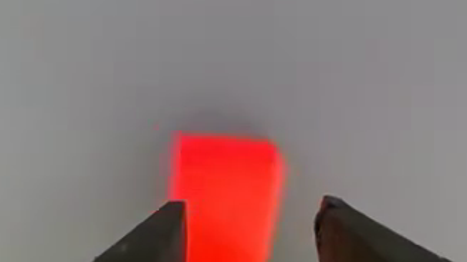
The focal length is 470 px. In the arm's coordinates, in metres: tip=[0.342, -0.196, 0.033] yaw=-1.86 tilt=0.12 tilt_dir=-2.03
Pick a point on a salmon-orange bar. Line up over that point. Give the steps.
Salmon-orange bar: at (228, 169)
Going straight down, the gripper lands at: (232, 170)
Offset right in the image ≈ -0.001 m
Offset up in the image ≈ 0.001 m
Image right, in the arm's axes = (cos(yaw), sin(yaw)) = (cos(-1.86), sin(-1.86)) = (-0.285, -0.958)
Image up, in the arm's axes = (-sin(yaw), cos(yaw)) = (0.958, -0.285)
Move = offset right * image right + offset up * image up = -0.001 * (-0.285, -0.958) + 0.001 * (0.958, -0.285) = (0.001, 0.001) m
New position = tip + move = (0.342, -0.196) + (0.001, 0.001) = (0.343, -0.195) m
Length of the move = sqrt(0.001^2 + 0.001^2) = 0.001 m
Lined up already (within 0.02 m)? 0.001 < 0.02, so yes
